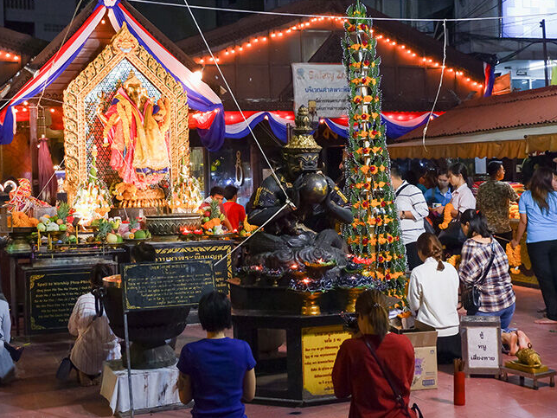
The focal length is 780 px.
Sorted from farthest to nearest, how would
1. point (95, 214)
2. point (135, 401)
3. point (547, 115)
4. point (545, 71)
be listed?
point (545, 71)
point (547, 115)
point (95, 214)
point (135, 401)

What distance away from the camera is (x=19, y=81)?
13.3 m

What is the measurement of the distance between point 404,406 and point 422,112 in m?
14.3

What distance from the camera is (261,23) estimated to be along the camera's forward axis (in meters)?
17.1

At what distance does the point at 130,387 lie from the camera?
5.72 meters

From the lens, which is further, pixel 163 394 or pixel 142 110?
pixel 142 110

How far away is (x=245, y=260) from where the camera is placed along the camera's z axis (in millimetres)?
6496

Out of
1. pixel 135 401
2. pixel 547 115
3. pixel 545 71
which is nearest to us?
pixel 135 401

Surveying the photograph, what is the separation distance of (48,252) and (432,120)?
11.5 m

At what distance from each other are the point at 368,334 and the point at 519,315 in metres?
5.44

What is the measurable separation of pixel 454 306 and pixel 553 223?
2.68 meters

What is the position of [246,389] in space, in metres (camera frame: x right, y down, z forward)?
(-0.19, 1.07, 4.72)

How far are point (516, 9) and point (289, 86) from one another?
761 cm

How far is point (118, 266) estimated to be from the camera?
9100 mm

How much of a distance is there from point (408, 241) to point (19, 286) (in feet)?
15.7

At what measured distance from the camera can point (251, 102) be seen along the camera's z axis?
16.8 meters

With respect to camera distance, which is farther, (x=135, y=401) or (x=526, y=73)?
(x=526, y=73)

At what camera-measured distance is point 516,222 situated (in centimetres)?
1164

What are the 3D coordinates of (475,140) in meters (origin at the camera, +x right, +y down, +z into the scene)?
(3.69, -1.29, 14.76)

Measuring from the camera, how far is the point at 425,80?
18417 millimetres

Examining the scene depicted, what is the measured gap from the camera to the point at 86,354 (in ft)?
22.2

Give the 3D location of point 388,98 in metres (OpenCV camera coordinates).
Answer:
(2.54, -2.56, 18.05)

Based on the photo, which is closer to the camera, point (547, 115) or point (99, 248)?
point (99, 248)
